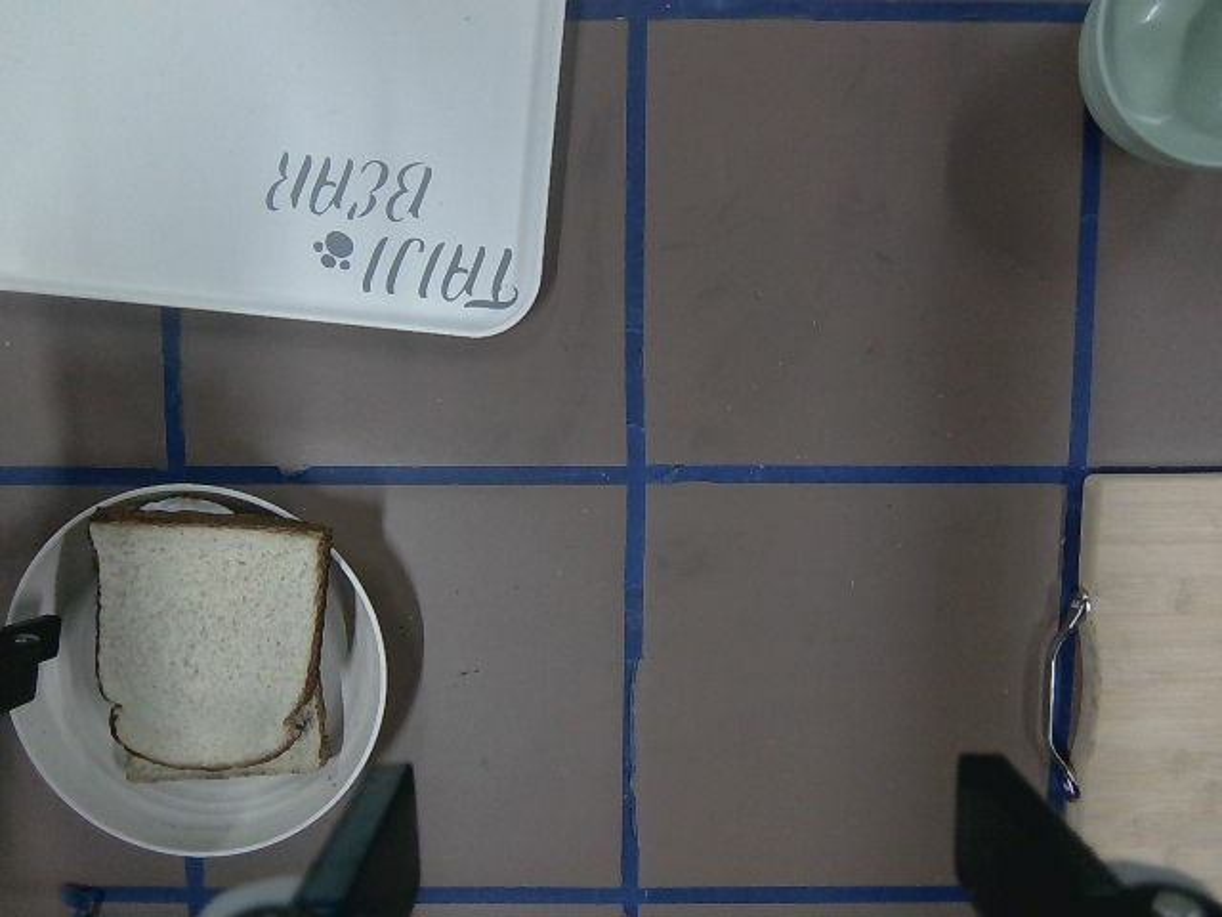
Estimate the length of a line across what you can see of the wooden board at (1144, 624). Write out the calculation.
True size ≈ 21.6 cm
Endpoints: (1144, 476), (1144, 864)
Size in pixels = 864 - 476 = 388 px
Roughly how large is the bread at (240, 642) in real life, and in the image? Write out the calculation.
True size ≈ 10.9 cm
Endpoints: (98, 637), (319, 645)
Size in pixels = √((319 - 98)² + (645 - 637)²) = 221 px
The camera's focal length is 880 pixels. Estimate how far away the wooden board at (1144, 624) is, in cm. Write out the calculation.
Depth = focal length · true size / size in pixels = 880 · 21.6 / 388 = 49.0 cm
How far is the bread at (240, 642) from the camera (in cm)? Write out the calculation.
Depth = focal length · true size / size in pixels = 880 · 10.9 / 221 = 43.4 cm
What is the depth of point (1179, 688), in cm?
47.4
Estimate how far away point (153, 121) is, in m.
0.454
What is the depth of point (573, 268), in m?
0.465
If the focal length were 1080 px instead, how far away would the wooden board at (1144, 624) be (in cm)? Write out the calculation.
Depth = focal length · true size / size in pixels = 1080 · 21.6 / 388 = 60.1 cm
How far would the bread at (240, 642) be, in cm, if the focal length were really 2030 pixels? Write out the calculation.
Depth = focal length · true size / size in pixels = 2030 · 10.9 / 221 = 100.1 cm
